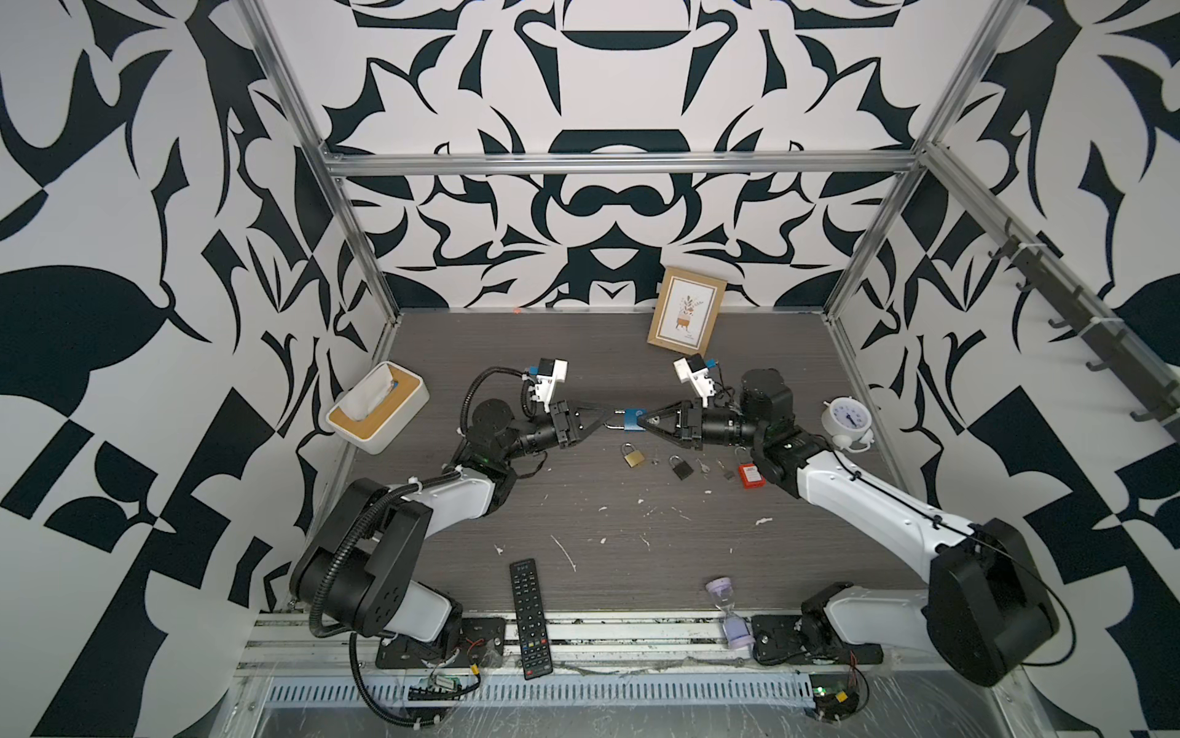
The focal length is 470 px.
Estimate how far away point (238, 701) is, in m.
0.710
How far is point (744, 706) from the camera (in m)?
0.705
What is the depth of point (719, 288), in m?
1.077
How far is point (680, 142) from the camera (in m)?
0.934
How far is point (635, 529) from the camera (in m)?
0.880
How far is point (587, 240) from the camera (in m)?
1.125
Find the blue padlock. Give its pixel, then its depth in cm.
(634, 419), 74.8 cm
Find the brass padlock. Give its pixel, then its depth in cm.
(635, 458), 97.5 cm
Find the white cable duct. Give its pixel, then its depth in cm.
(314, 691), 71.3 cm
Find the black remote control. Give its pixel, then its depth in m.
(533, 638), 0.748 m
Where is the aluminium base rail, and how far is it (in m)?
(633, 641), 0.770 m
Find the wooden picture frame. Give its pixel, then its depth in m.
(687, 309), 1.117 m
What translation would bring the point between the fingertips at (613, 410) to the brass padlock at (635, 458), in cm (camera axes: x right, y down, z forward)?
5.6, 12.3, 21.3
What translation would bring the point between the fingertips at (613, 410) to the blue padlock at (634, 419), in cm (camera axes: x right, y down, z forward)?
3.4, 1.3, -1.4
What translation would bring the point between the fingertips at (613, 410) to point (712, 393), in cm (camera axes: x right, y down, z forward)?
15.7, -2.9, -2.3
